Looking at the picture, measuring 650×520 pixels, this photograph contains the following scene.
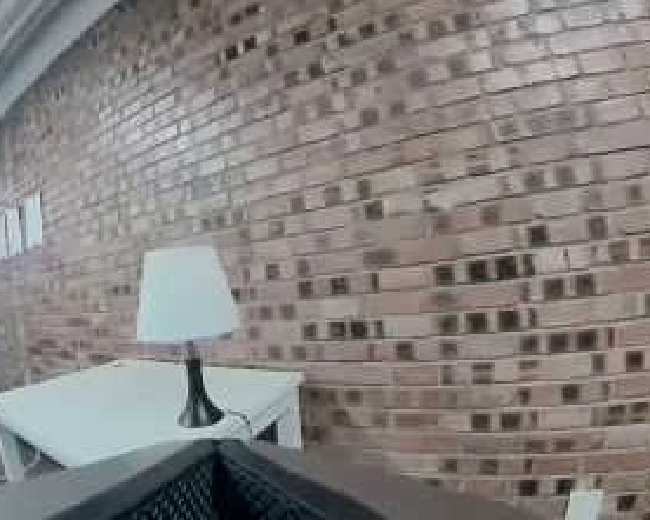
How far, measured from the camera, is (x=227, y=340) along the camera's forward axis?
43.08 inches

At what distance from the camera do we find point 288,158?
1004mm

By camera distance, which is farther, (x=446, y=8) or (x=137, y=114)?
(x=137, y=114)

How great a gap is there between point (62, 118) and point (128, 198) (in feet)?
2.44

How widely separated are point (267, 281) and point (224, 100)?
604 millimetres

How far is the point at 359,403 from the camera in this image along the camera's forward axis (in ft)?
3.12

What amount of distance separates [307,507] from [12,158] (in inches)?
100.43

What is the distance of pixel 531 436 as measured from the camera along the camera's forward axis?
0.81 meters

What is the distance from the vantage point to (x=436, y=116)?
87.0 cm

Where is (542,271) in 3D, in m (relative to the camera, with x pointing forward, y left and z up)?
(0.806, -0.504, -0.024)

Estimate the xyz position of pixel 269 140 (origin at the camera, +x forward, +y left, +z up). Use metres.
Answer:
(1.019, 0.153, 0.357)

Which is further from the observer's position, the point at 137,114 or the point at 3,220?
the point at 3,220

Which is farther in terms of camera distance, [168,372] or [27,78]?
[27,78]

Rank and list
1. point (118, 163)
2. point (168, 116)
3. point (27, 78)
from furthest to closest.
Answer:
point (27, 78) → point (118, 163) → point (168, 116)

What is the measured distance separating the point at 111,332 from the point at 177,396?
0.71 m

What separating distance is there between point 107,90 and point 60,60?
59.1cm

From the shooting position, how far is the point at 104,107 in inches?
50.13

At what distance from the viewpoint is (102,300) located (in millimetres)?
1311

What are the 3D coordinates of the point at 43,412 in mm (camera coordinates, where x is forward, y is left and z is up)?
(665, 691, -401)

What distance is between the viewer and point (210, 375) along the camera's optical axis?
1011 mm

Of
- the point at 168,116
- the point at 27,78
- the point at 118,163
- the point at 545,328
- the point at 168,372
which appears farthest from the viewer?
the point at 27,78

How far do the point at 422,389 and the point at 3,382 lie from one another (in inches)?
107.88

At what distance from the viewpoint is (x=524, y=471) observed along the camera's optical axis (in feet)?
2.65
